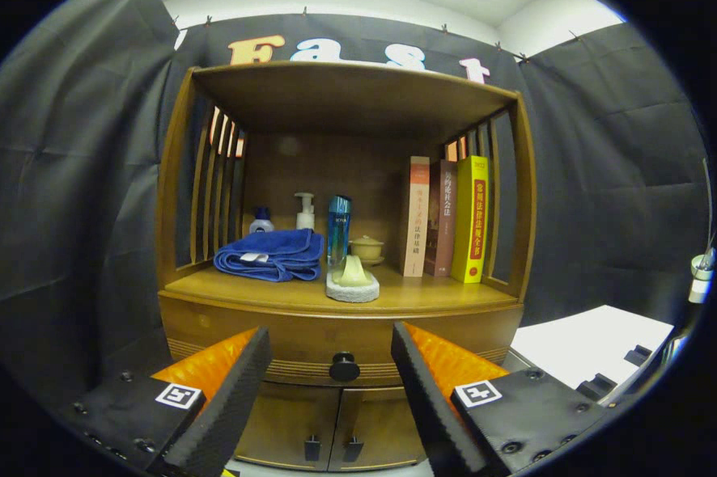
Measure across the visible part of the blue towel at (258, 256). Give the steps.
Physical size ≈ 19.7 cm
Edge pixels: (213, 257), (321, 255)
Size in the image = √((321 - 213)² + (257 - 255)²) = 108 px
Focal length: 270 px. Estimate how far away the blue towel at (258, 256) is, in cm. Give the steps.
Distance = focal length · physical size / size in the image = 270 · 19.7 / 108 = 49.2 cm
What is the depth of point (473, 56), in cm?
106.0
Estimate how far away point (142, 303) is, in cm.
83.0
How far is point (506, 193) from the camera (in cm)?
99.3
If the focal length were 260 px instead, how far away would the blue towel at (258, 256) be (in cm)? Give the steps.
Distance = focal length · physical size / size in the image = 260 · 19.7 / 108 = 47.4 cm
